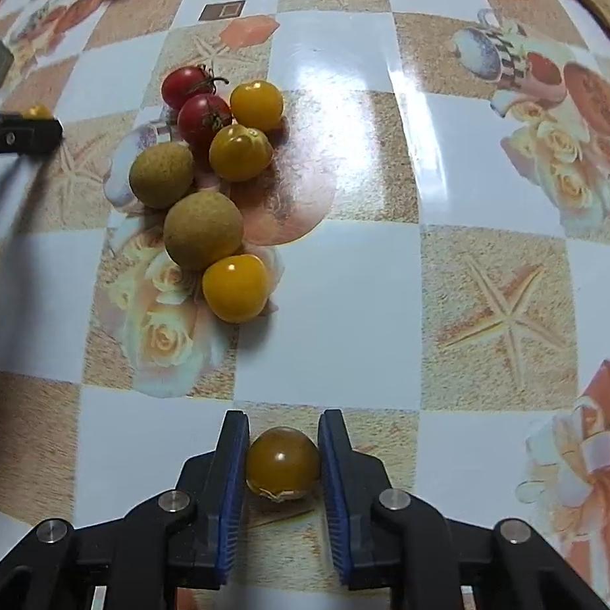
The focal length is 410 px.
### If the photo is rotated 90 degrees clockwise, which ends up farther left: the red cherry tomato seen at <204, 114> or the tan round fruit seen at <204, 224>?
the tan round fruit

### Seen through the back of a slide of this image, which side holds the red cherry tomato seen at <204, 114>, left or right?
right

